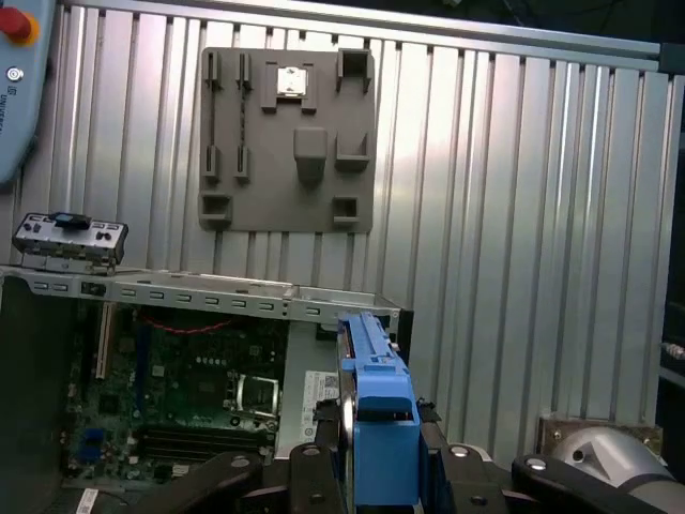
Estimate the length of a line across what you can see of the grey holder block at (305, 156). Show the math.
True span ≈ 2.7 cm
Edges: (294, 156), (325, 156)
Span in the image = 325 - 294 = 31 px
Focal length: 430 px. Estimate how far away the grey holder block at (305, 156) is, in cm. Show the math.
Depth = focal length · true span / span in the image = 430 · 2.7 / 31 = 37.5 cm
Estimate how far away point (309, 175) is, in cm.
46.9
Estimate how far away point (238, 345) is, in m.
0.490
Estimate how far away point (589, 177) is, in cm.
53.6
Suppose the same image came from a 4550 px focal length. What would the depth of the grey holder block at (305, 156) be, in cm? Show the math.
Depth = focal length · true span / span in the image = 4550 · 2.7 / 31 = 396.3 cm
